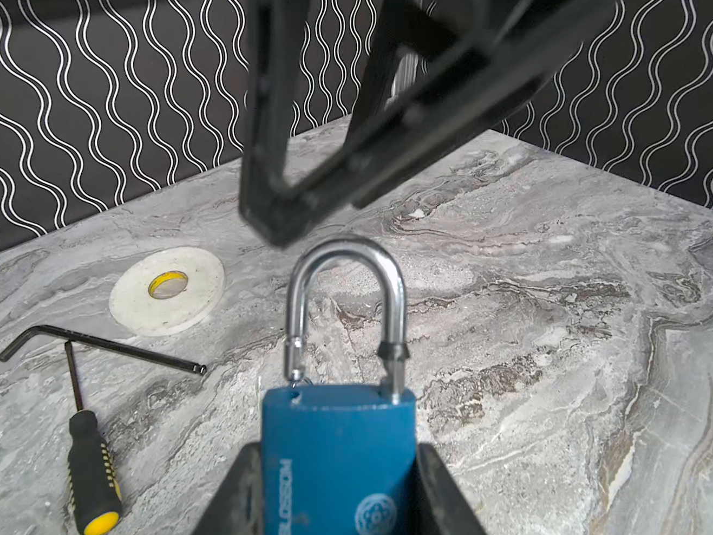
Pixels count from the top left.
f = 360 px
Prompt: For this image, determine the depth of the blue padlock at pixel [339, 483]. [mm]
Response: 81

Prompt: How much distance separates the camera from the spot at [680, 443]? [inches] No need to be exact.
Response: 11

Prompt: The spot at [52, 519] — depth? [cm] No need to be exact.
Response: 25

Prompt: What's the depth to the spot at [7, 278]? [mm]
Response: 414

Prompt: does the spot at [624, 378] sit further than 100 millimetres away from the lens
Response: yes

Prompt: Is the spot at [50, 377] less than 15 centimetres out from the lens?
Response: no

